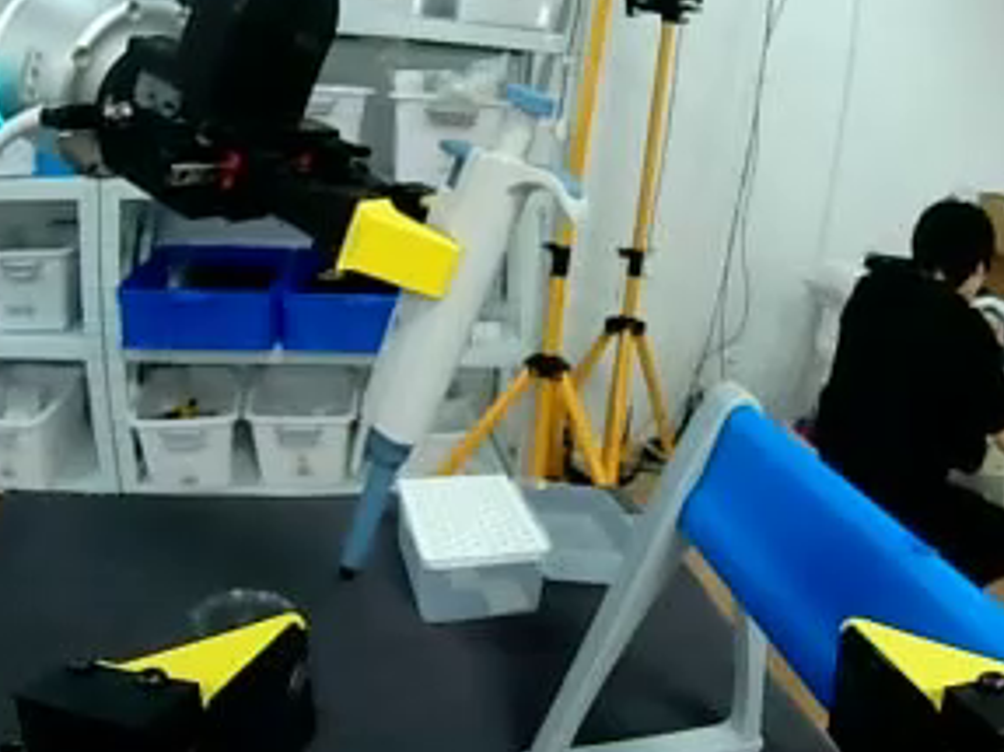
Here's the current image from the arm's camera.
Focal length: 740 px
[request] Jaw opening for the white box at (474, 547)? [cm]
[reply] 11.4 centimeters
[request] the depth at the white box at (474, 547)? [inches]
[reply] 22.3 inches
